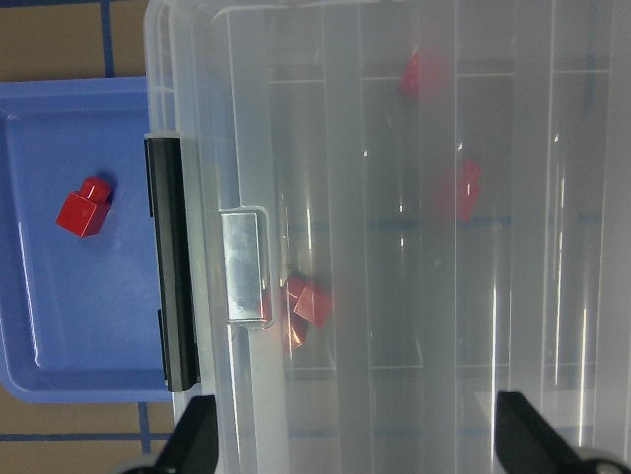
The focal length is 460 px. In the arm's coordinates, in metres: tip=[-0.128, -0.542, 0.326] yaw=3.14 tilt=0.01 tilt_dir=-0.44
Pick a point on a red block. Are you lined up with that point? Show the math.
Red block: pixel (84, 211)
Spot straight below the gripper: (335, 259)
Error right in the picture ≈ -0.252 m
Error up in the picture ≈ 0.058 m
Picture right, in the arm's axes = (cos(yaw), sin(yaw)) = (cos(3.14), sin(3.14)) = (-1.000, 0.002)
Picture up, in the arm's axes = (-sin(yaw), cos(yaw)) = (-0.002, -1.000)
Move = error right × picture right + error up × picture up = -0.252 × (-1.000, 0.002) + 0.058 × (-0.002, -1.000) = (0.252, -0.059) m
New position = tip + move = (-0.128, -0.542) + (0.252, -0.059) = (0.124, -0.601) m
Length of the move = √(0.252² + (-0.059)²) = 0.259 m
Lined up (within 0.02 m)? 0.259 ≥ 0.02, so no
